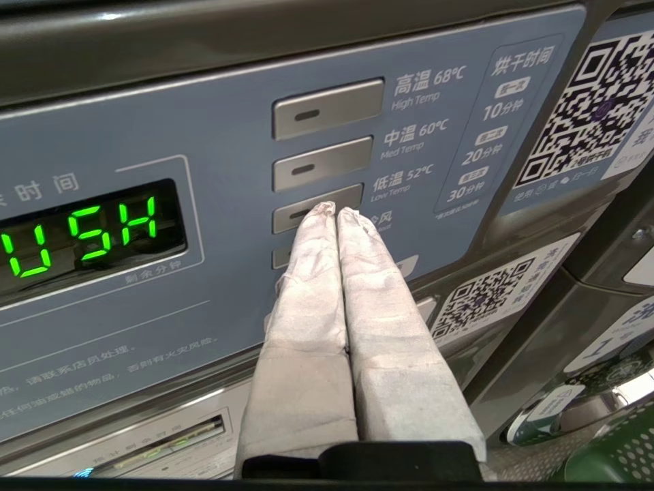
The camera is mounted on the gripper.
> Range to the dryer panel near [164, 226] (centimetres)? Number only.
8.9
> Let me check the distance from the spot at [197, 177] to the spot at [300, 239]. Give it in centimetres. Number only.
3.1
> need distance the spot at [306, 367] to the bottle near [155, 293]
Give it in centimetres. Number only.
No bottle in this image
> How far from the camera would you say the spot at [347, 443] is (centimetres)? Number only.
6.8
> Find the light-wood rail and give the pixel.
No light-wood rail in view
